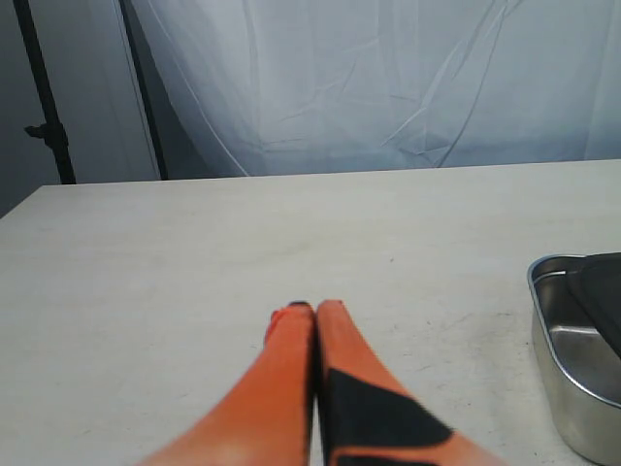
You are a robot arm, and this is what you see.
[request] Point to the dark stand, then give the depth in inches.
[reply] (44, 97), 26 in
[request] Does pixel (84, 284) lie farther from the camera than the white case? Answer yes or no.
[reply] I can't find the white case in this picture.
